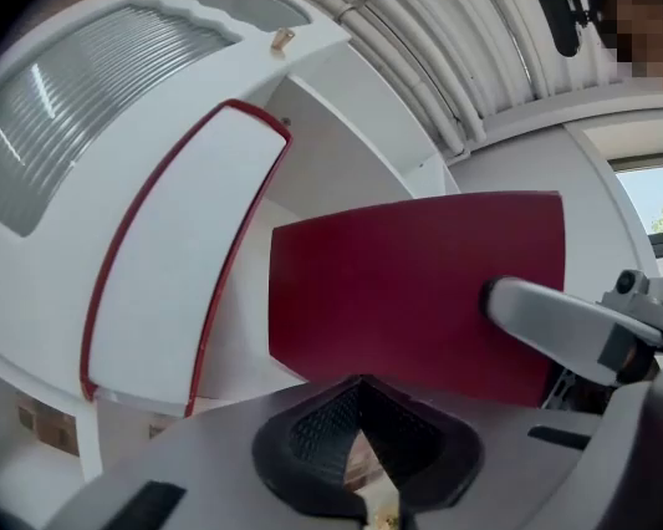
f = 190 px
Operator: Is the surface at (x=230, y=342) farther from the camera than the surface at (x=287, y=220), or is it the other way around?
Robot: I think the surface at (x=287, y=220).
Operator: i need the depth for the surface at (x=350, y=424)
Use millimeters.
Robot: It's 83 millimeters away.
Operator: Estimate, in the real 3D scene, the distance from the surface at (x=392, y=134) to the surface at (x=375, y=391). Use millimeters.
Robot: Estimated: 610 millimeters.
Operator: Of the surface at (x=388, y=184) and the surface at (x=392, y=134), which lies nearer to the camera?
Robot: The surface at (x=388, y=184), by the look of it.
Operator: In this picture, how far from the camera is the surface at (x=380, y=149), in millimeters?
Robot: 528 millimeters from the camera.
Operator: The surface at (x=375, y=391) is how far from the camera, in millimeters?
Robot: Estimated at 82 millimeters.
